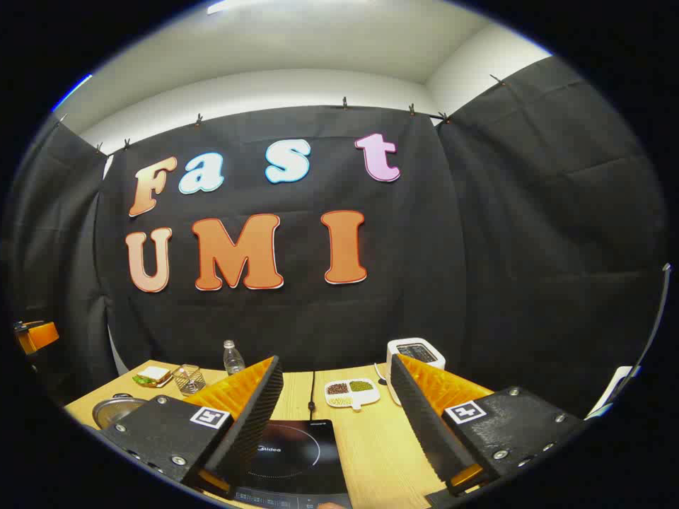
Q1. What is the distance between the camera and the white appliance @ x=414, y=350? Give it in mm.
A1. Around 520 mm.

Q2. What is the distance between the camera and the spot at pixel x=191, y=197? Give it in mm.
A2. Around 808 mm.

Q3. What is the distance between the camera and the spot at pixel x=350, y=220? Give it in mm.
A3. Around 903 mm.

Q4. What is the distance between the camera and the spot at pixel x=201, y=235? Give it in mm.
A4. Around 809 mm.

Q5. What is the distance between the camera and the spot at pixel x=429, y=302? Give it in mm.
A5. Around 878 mm.

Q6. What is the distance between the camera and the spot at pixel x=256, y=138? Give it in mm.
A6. Around 894 mm.

